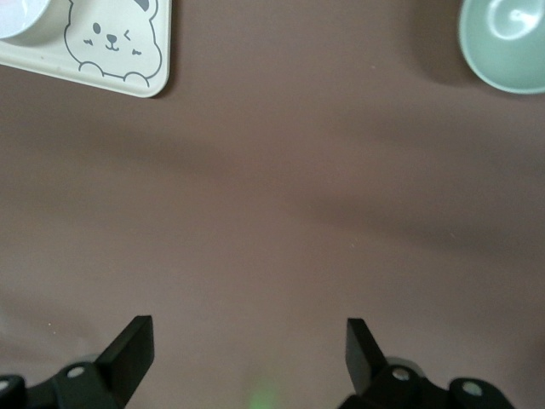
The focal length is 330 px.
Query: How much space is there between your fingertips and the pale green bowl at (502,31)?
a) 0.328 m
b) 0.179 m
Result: a
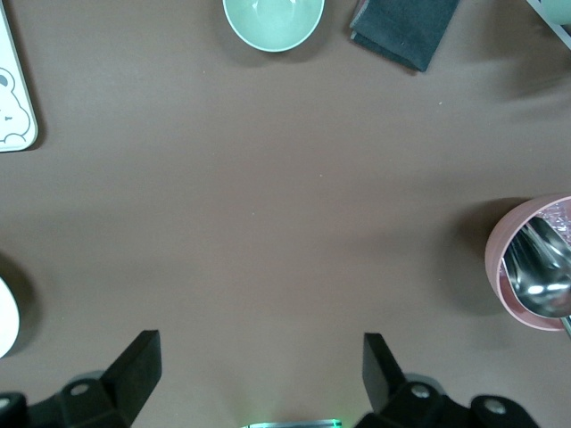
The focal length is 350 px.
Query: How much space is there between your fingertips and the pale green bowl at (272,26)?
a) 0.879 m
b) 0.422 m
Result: b
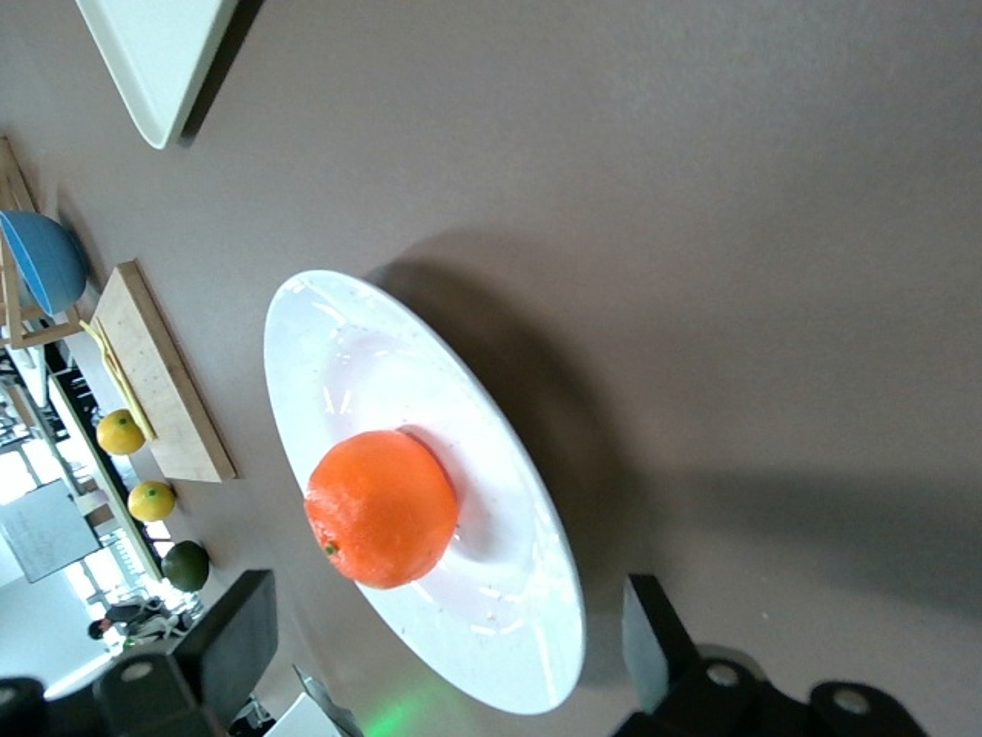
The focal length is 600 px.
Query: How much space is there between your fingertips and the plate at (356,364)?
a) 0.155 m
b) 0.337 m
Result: a
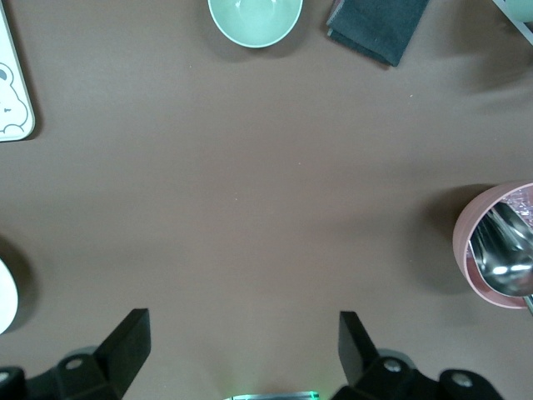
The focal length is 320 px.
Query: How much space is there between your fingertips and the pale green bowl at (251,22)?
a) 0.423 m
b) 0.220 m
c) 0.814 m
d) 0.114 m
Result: a
